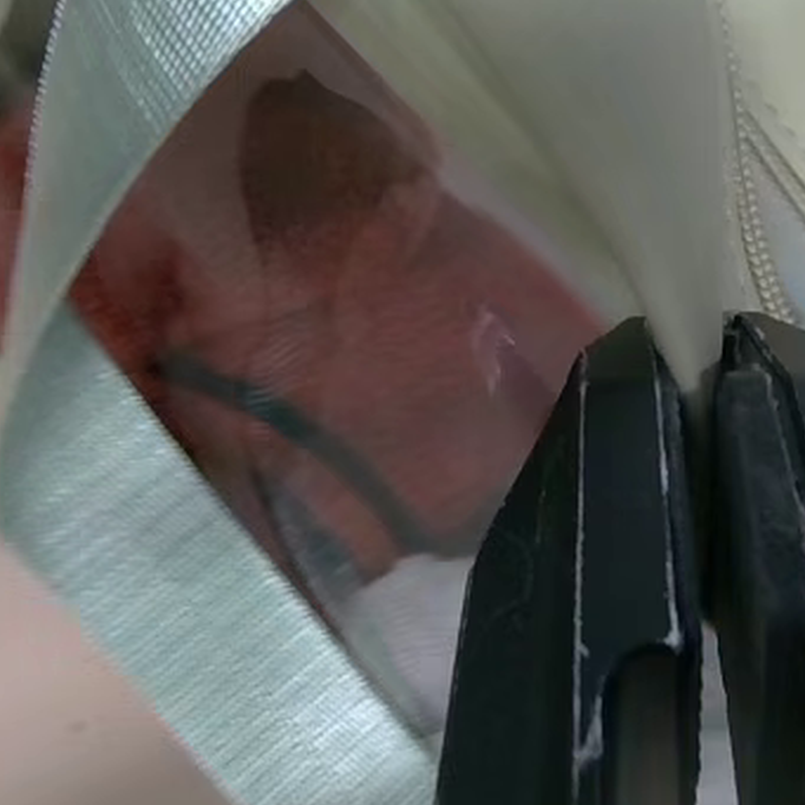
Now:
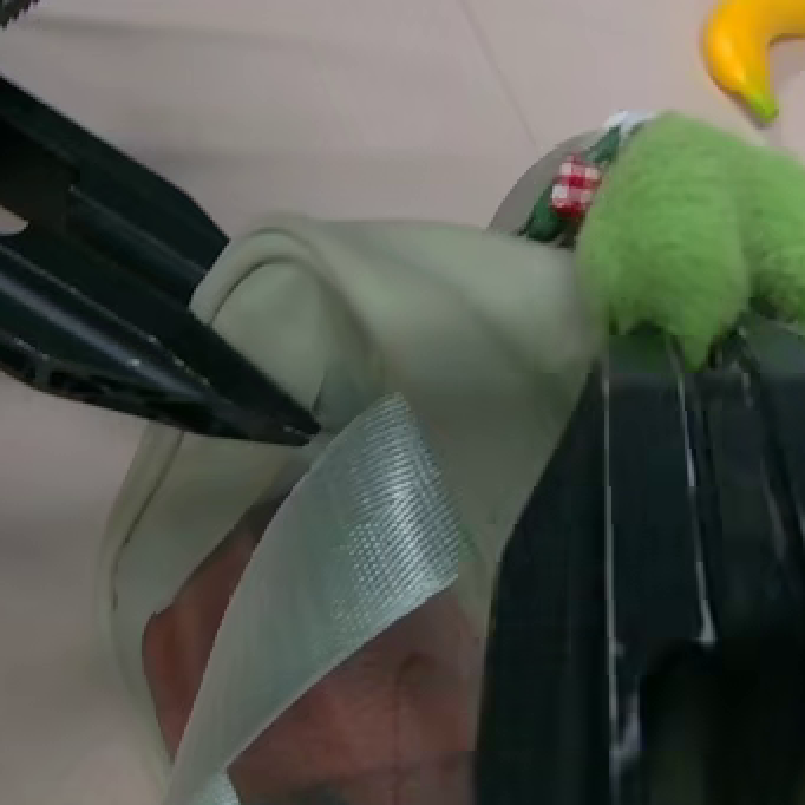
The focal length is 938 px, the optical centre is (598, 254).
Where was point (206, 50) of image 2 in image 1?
out of view
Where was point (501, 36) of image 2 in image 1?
out of view
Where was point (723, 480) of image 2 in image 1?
on the gripper
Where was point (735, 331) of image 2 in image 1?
on the gripper
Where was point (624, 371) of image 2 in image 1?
on the gripper
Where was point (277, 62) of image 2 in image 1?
out of view
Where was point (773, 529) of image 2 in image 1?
on the gripper
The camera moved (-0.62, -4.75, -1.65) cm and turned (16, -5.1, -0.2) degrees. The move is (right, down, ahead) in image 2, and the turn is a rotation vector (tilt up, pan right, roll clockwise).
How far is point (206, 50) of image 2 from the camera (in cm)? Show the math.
Match in image 1: out of view, so can't triangulate
Depth ≈ 32.3 cm
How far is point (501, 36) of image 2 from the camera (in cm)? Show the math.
Match in image 1: out of view, so can't triangulate
Depth ≈ 41.8 cm
